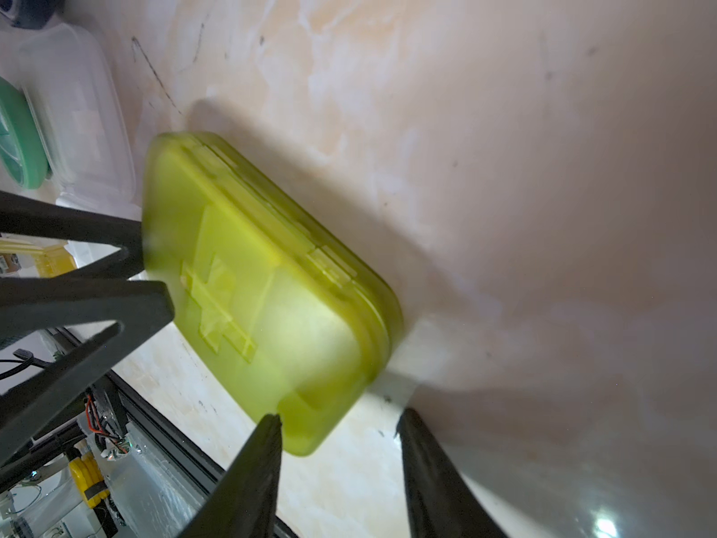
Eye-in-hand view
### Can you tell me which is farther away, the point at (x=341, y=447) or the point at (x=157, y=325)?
point at (x=341, y=447)

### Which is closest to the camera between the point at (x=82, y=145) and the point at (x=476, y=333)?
point at (x=476, y=333)

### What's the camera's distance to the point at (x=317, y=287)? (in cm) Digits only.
7.6

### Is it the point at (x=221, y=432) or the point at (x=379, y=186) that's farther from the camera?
point at (x=221, y=432)

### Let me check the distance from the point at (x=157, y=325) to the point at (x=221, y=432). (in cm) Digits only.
11.9

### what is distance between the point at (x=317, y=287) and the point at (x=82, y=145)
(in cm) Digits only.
19.9

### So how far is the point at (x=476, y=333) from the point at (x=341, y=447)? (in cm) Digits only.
8.0

